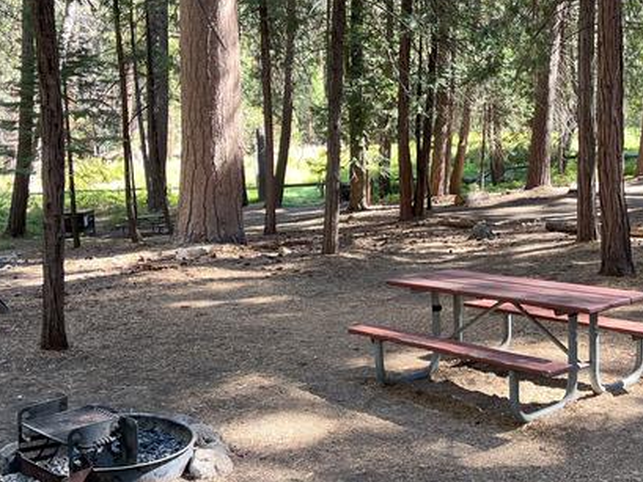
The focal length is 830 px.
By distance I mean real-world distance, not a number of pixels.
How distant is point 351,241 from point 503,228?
2.87 m

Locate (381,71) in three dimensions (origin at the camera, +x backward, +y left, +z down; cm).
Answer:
(-1649, -120, -339)

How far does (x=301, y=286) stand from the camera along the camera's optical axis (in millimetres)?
10245

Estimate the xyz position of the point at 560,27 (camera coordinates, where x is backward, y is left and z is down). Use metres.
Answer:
(-13.58, -4.02, -3.61)

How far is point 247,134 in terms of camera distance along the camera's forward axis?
48416 mm

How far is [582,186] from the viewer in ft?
39.5

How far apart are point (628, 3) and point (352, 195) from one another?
10704 millimetres

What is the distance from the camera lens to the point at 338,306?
30.0 feet

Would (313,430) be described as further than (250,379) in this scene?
No

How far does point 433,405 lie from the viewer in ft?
19.0

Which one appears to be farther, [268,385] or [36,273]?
[36,273]

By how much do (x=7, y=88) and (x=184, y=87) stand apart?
37.0 ft

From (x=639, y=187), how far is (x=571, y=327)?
1656 centimetres

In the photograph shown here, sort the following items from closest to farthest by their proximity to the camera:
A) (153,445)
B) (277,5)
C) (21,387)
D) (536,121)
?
(153,445) → (21,387) → (277,5) → (536,121)

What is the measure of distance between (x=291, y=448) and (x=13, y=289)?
21.0ft

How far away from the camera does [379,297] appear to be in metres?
9.63

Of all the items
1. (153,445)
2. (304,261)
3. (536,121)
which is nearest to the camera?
(153,445)

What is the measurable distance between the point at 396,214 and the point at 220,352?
12401 millimetres

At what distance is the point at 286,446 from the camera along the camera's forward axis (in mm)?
5020

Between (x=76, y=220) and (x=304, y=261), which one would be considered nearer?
(x=304, y=261)

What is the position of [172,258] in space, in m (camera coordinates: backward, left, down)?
(-11.74, 2.04, 0.23)

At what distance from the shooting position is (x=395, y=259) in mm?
12169

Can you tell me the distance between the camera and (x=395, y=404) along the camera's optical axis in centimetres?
582
